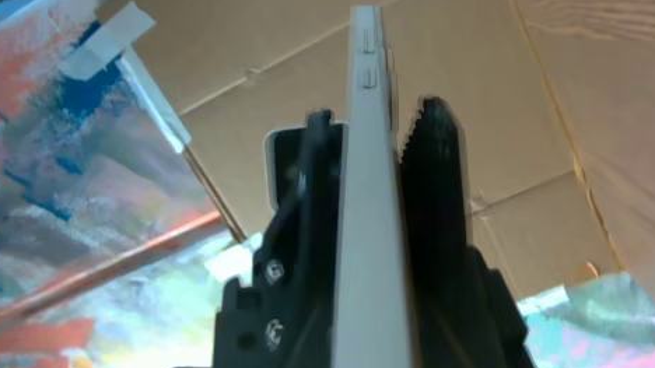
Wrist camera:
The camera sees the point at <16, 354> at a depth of 103.7 cm.
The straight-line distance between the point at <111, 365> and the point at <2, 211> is 38.5 cm.
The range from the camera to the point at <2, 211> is 91.6 cm.
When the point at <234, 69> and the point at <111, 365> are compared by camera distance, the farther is the point at <111, 365>.
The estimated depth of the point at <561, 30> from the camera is 51.0 cm.
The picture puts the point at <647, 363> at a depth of 85.7 cm.
